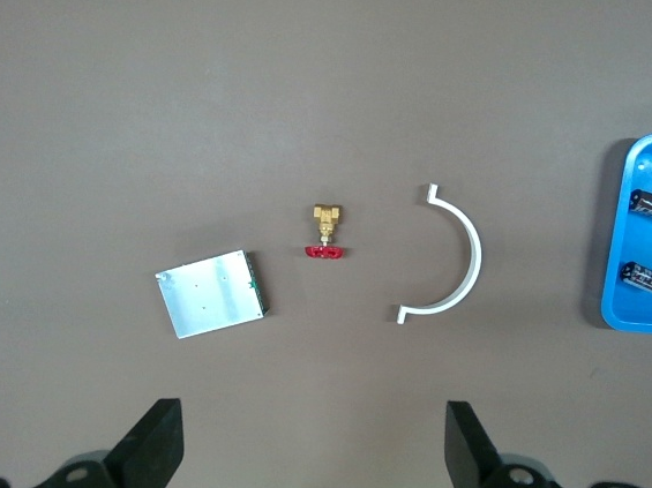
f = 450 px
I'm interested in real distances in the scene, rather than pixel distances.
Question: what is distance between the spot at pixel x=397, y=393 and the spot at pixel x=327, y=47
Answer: Roughly 50.1 cm.

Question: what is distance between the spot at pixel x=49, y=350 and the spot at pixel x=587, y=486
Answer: Roughly 85.3 cm.

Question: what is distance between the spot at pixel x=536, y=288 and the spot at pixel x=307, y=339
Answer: Roughly 33.7 cm.

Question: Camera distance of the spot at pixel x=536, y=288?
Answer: Roughly 62.3 cm.

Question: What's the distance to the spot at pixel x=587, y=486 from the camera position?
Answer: Roughly 65.5 cm.

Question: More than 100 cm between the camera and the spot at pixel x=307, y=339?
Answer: Nope.

